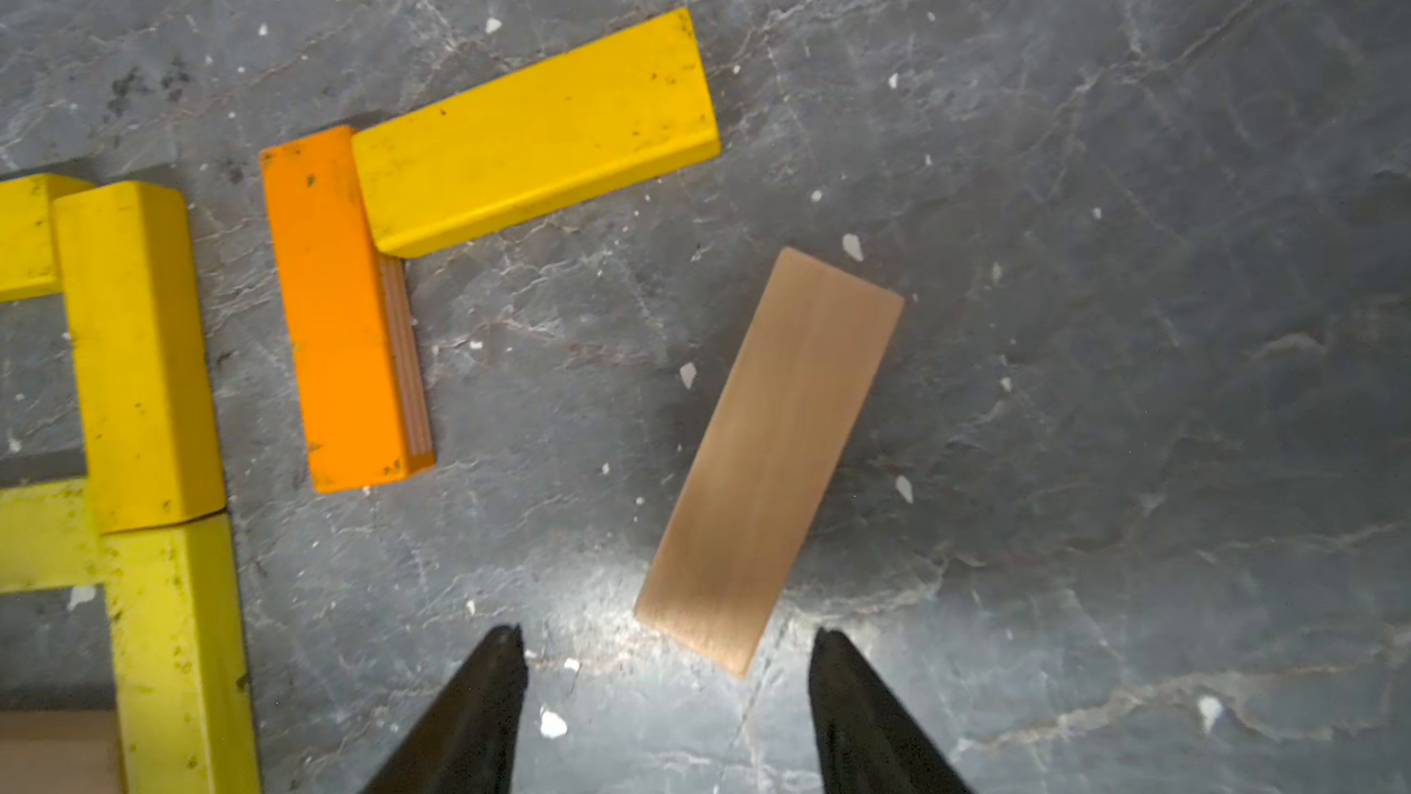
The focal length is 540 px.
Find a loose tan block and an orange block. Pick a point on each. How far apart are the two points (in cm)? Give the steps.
Loose tan block: at (770, 458), depth ≈ 12.2 cm
Orange block: at (340, 309), depth ≈ 14.0 cm
Difference across the image ≈ 11.2 cm
Depth difference = 14.0 − 12.2 = 1.8 cm
Distance = √(difference across the image² + depth difference²) = √(11.2² + 1.8²) = 11.3 cm
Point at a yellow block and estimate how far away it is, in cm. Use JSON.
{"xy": [534, 131], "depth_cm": 12.9}
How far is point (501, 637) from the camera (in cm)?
8.2
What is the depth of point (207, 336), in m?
0.16
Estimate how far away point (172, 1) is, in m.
0.16
